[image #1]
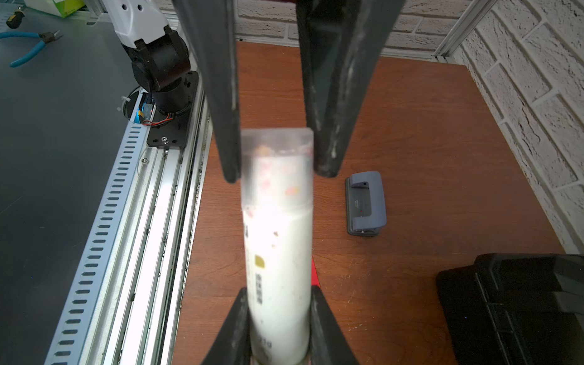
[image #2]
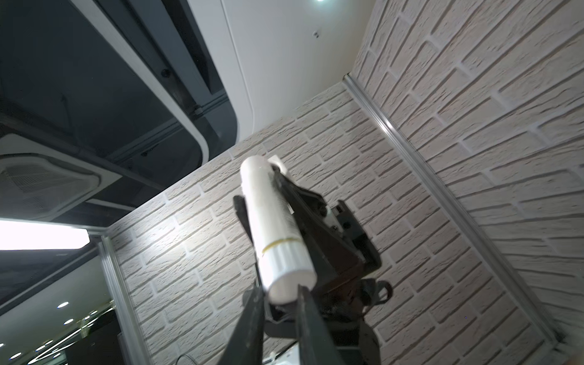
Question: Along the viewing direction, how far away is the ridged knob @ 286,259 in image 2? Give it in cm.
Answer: 9.1 cm

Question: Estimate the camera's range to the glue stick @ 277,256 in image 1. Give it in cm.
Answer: 6.4 cm

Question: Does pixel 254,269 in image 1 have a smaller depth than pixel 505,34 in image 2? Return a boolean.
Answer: true

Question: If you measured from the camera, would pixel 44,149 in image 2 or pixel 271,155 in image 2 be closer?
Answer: pixel 271,155 in image 2

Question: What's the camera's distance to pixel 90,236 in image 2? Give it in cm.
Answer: 65.6 cm

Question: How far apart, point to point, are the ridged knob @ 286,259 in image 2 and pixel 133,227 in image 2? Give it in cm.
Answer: 84.8 cm

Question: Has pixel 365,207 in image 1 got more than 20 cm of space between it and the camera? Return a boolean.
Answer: true

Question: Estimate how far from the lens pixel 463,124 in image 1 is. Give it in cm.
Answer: 54.0 cm

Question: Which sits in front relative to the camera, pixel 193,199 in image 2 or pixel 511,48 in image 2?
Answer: pixel 511,48 in image 2

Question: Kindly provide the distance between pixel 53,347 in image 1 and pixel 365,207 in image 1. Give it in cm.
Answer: 48.8 cm

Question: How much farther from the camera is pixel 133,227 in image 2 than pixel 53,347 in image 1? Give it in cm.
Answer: 45.9 cm

